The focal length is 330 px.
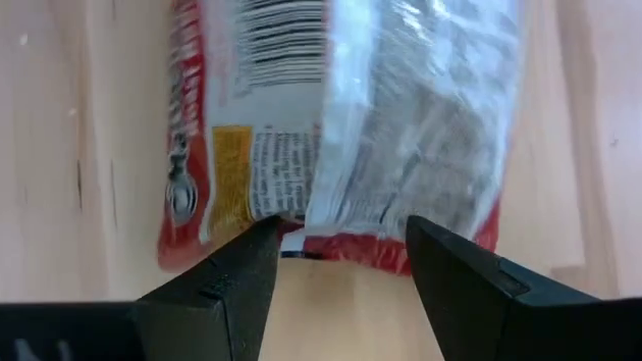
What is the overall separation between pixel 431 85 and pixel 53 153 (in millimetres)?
133

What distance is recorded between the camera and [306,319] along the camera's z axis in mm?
119

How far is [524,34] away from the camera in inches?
4.80

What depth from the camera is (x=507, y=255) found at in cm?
12.0

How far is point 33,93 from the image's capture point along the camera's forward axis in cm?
12.0

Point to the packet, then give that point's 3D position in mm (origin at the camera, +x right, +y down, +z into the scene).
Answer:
(341, 118), at (6, -17, 90)

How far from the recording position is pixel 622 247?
121 mm

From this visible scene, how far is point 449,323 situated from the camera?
0.268ft

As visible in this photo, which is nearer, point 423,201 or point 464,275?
point 464,275

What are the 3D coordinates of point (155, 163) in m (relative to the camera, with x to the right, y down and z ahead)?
(-0.060, -0.006, 0.120)

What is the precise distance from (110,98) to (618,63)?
0.19m

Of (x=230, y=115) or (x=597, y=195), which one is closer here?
(x=230, y=115)

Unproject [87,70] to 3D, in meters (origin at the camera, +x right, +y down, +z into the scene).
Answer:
(-0.086, -0.040, 0.120)

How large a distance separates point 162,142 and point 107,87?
0.095 ft

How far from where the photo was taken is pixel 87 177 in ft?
0.39

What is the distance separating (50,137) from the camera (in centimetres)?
12.0

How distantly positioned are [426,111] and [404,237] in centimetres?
3.9
